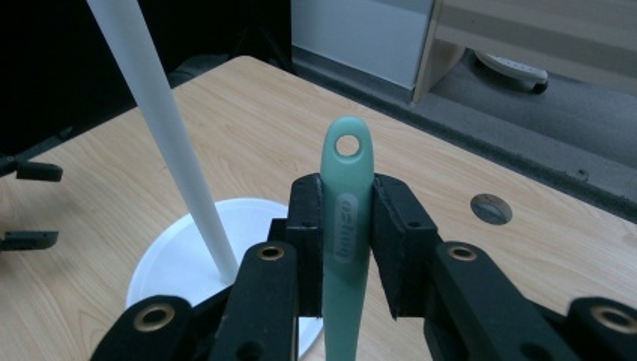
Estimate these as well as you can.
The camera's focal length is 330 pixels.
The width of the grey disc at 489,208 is 1.9 inches.
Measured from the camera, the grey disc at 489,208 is 16.5 inches away.
